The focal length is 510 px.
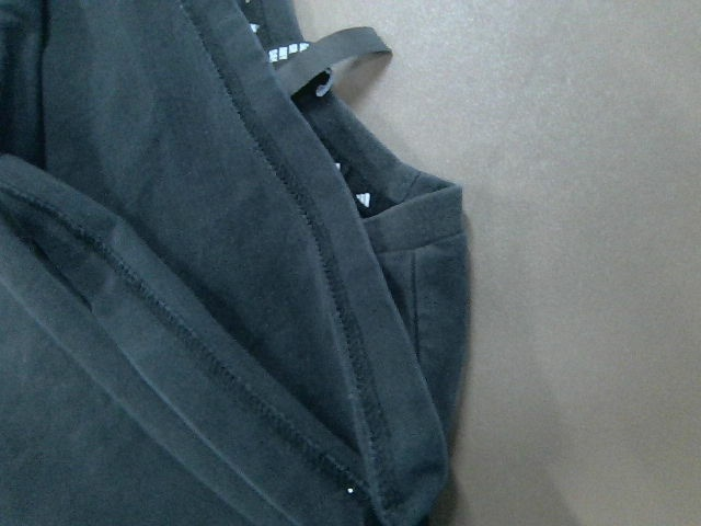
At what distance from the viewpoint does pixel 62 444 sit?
0.189 meters

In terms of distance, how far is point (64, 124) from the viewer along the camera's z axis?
8.91 inches

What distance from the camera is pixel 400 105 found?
0.190 metres

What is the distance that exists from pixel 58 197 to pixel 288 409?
4.92 inches

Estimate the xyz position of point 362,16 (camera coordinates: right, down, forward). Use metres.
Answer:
(0.004, -0.099, 0.205)

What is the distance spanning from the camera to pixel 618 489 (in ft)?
0.473

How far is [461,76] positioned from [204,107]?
0.336 ft

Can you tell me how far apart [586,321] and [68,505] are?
191mm

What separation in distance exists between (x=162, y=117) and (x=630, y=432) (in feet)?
0.666

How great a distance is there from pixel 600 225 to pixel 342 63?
11.5 centimetres

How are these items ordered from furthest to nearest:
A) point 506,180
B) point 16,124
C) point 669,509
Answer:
1. point 16,124
2. point 506,180
3. point 669,509

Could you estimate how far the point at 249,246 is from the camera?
18.5 centimetres

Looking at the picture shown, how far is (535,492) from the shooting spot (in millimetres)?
151

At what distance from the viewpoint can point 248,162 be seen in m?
0.193

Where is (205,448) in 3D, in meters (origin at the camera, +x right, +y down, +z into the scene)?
(-0.049, 0.062, 0.169)

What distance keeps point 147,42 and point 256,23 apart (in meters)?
0.057

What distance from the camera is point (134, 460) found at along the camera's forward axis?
0.180 meters

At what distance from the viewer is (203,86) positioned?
0.208m

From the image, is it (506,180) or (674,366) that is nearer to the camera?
(674,366)

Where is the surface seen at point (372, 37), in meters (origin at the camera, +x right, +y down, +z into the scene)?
(0.008, -0.086, 0.195)

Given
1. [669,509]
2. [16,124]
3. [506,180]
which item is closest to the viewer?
[669,509]

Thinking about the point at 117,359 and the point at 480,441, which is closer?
the point at 480,441

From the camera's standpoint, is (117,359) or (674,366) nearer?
(674,366)
